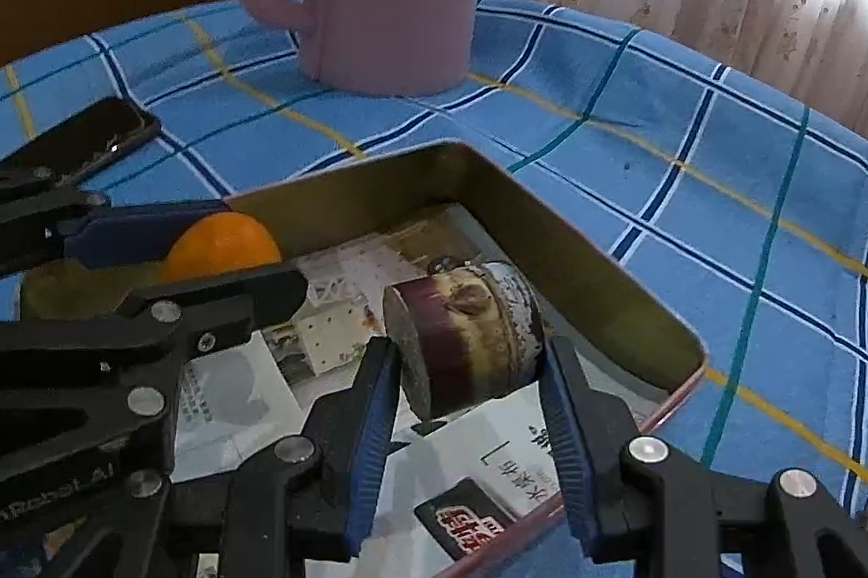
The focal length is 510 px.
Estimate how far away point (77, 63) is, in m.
0.297
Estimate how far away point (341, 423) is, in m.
0.086
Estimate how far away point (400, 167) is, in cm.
22.4
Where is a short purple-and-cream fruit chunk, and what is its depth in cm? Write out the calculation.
Pixel: (467, 341)
Opposite edges: (402, 356), (539, 310)
Size in the image = √((539 - 402)² + (356 - 310)²) = 145 px
Real size ≈ 3.3 cm
Distance = focal length × real size / size in the image = 510 × 3.3 / 145 = 11.6 cm
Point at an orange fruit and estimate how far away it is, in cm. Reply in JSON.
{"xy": [222, 247], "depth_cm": 13.5}
